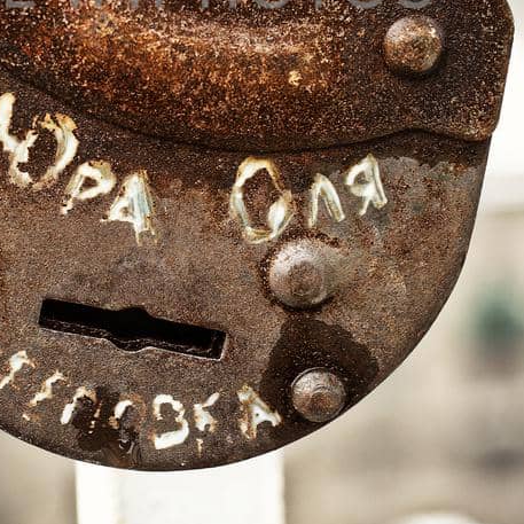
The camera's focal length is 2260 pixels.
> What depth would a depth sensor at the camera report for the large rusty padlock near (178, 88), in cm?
29.9 cm
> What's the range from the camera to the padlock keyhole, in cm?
30.8 cm
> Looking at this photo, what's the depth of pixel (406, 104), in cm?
30.2 cm
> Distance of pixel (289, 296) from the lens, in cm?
30.2 cm
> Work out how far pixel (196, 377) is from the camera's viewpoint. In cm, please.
30.6 cm
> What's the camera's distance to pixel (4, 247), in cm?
30.1 cm
